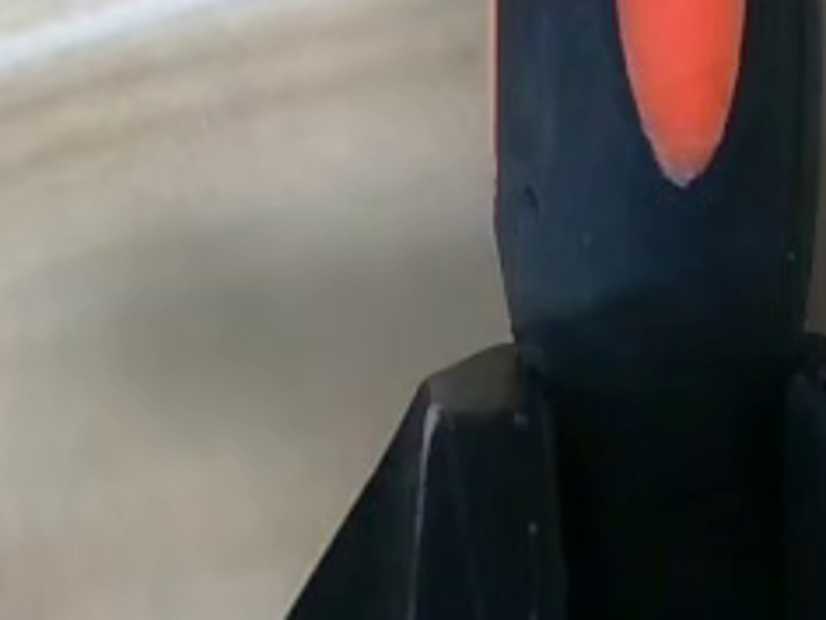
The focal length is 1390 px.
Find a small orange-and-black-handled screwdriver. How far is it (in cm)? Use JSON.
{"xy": [649, 19], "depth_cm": 8.8}
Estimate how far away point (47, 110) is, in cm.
13.7
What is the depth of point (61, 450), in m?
0.127
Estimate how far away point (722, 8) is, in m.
0.089
